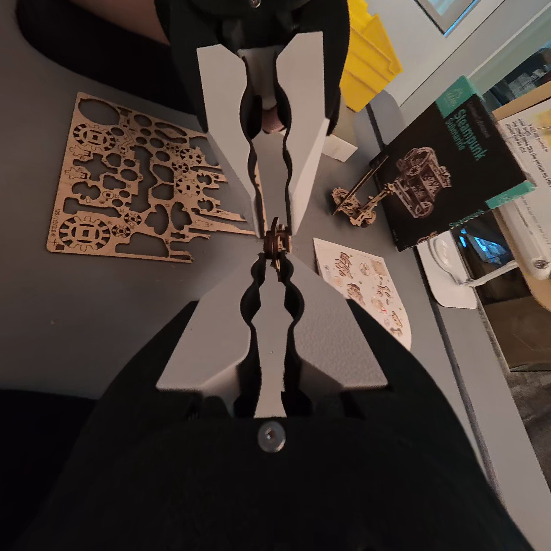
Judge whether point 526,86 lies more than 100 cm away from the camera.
Yep
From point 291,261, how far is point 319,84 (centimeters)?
~9.3 cm
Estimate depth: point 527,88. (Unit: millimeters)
~2513 mm
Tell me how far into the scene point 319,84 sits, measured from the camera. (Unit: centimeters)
~12.1 cm
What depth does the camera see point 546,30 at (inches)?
~84.1 in
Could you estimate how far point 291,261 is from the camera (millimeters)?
~122 mm
